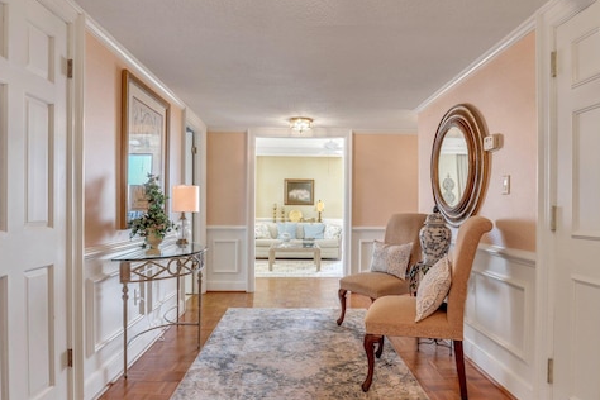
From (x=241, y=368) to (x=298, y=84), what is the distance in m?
2.29

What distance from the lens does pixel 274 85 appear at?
3245 mm

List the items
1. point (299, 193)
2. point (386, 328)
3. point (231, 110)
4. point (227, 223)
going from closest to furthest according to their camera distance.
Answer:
1. point (386, 328)
2. point (231, 110)
3. point (227, 223)
4. point (299, 193)

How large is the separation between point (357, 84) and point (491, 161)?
126cm

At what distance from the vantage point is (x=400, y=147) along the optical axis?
5.07m

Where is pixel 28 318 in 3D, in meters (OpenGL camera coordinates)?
(-1.22, -0.53, -1.68)

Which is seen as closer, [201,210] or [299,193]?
[201,210]

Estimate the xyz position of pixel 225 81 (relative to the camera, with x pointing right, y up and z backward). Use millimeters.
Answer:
(-624, 1001, -3172)

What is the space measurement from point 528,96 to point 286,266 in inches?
216

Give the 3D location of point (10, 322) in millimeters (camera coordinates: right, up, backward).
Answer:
(-1209, -512, -1568)

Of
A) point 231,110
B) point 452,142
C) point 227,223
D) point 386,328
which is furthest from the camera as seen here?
point 227,223

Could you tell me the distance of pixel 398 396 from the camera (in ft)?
7.17

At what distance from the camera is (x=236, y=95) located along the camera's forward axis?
3567mm

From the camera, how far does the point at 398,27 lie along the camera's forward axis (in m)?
2.14

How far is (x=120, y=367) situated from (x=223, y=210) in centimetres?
267

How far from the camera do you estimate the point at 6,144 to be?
1.56 metres

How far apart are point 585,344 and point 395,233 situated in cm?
200

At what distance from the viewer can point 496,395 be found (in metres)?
2.23

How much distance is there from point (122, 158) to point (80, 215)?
0.67 metres

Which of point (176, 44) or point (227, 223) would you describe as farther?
point (227, 223)

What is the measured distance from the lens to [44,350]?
5.91 feet

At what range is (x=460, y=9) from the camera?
195 cm
